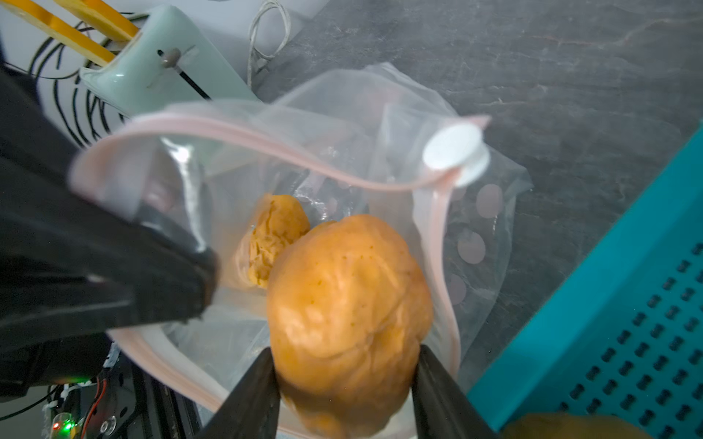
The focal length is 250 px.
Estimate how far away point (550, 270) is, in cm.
18.8
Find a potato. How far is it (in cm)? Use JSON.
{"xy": [348, 296], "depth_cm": 7.1}
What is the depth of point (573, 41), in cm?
26.0
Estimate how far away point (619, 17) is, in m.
0.252
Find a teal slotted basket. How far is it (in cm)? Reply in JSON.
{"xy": [606, 354], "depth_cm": 15.9}
